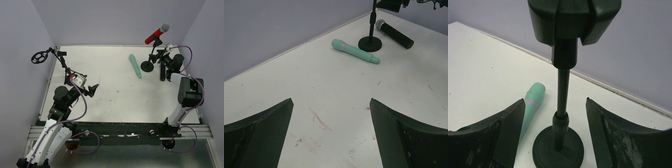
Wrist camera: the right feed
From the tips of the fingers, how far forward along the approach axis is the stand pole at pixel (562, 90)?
0.006 meters
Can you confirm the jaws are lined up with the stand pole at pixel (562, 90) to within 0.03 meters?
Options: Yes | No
Yes
